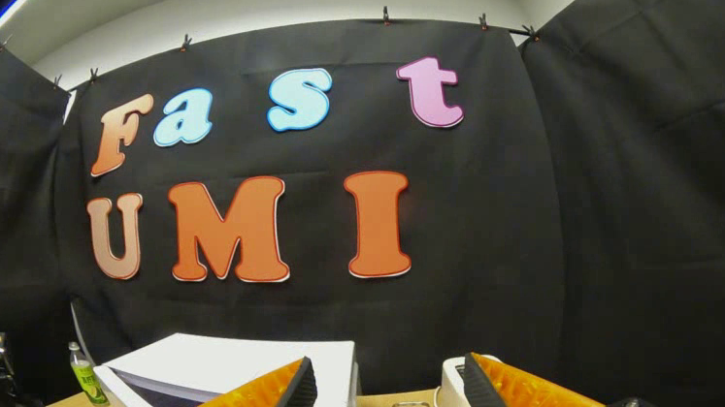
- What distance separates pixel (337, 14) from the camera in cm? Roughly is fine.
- 118 centimetres
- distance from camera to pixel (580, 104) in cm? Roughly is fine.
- 76 centimetres
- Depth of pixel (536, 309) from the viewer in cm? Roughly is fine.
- 75 centimetres
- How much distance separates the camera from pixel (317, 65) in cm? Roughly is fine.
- 88 centimetres
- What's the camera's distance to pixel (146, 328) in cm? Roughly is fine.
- 72 centimetres
